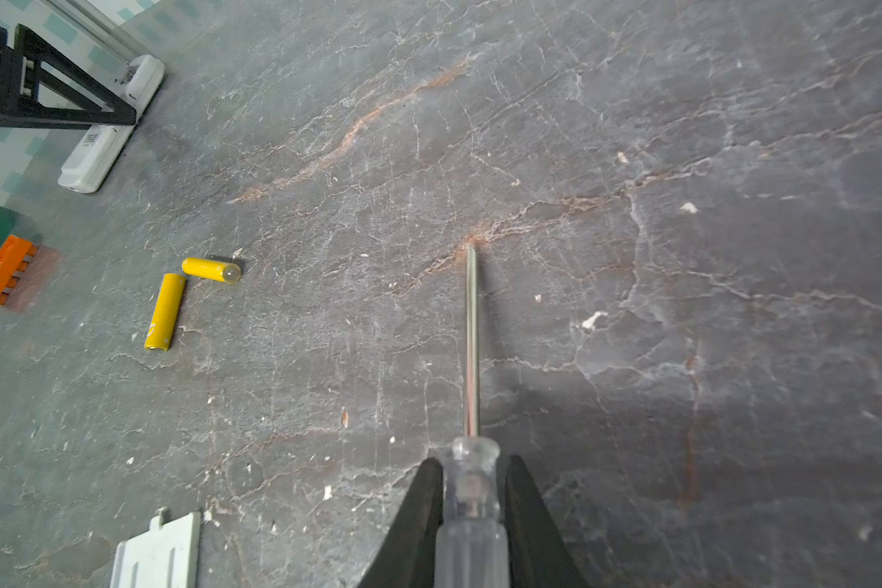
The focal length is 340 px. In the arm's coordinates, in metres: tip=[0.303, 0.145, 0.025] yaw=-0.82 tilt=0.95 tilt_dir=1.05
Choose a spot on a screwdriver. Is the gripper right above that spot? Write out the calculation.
Screwdriver: pixel (470, 537)
Going straight down, the gripper lands at: (490, 477)
Offset right in the picture ~ 0.007 m, after correcting for the viewing angle (in raw pixels, the point is left of the landing spot)
Offset up in the picture ~ -0.008 m
Picture right, in the arm's axes = (cos(yaw), sin(yaw)) = (cos(-0.82), sin(-0.82)) = (0.682, -0.731)
Picture up, in the arm's axes = (-sin(yaw), cos(yaw)) = (0.731, 0.682)
Move = offset right * picture right + offset up * picture up = 0.007 * (0.682, -0.731) + (-0.008) * (0.731, 0.682) = (-0.001, -0.011) m
New position = tip + move = (0.303, 0.145) + (-0.001, -0.011) = (0.302, 0.134) m
Length of the move = sqrt((-0.001)**2 + (-0.011)**2) = 0.011 m
Lined up (within 0.02 m)? 0.011 < 0.02, so yes
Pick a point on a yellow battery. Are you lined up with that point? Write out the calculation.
Yellow battery: pixel (172, 285)
Going straight down, the gripper lands at: (490, 477)
Offset right in the picture ~ -0.193 m
Offset up in the picture ~ 0.094 m
Picture right, in the arm's axes = (cos(yaw), sin(yaw)) = (cos(-0.82), sin(-0.82)) = (0.682, -0.731)
Picture up, in the arm's axes = (-sin(yaw), cos(yaw)) = (0.731, 0.682)
Move = offset right * picture right + offset up * picture up = -0.193 * (0.682, -0.731) + 0.094 * (0.731, 0.682) = (-0.063, 0.205) m
New position = tip + move = (0.303, 0.145) + (-0.063, 0.205) = (0.240, 0.350) m
Length of the move = sqrt((-0.063)**2 + 0.205**2) = 0.214 m
Lined up (within 0.02 m)? 0.214 >= 0.02, so no
